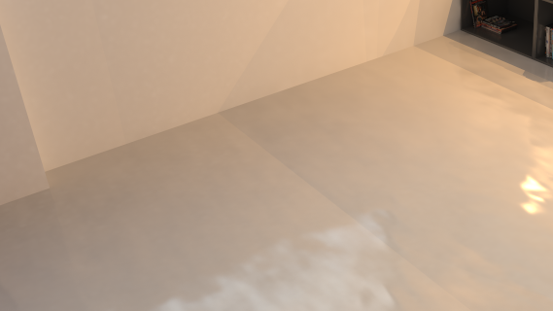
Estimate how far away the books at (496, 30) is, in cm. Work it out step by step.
Edge pixels: (480, 26), (517, 27)
Physical size: about 24.0 cm
Apparent size = sqrt((517 - 480)^2 + (27 - 26)^2) = 37 px
Focal length: about 860 px
Distance from the camera = focal length * physical size / apparent size = 860 * 24.0 / 37 = 557.8 cm
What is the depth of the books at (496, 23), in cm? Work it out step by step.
Edge pixels: (480, 22), (517, 26)
Physical size: about 24.6 cm
Apparent size = sqrt((517 - 480)^2 + (26 - 22)^2) = 37 px
Distance from the camera = focal length * physical size / apparent size = 860 * 24.6 / 37 = 571.8 cm
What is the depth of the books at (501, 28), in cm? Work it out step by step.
Edge pixels: (480, 26), (517, 26)
Physical size: about 23.9 cm
Apparent size = 517 - 480 = 37 px
Distance from the camera = focal length * physical size / apparent size = 860 * 23.9 / 37 = 555.5 cm
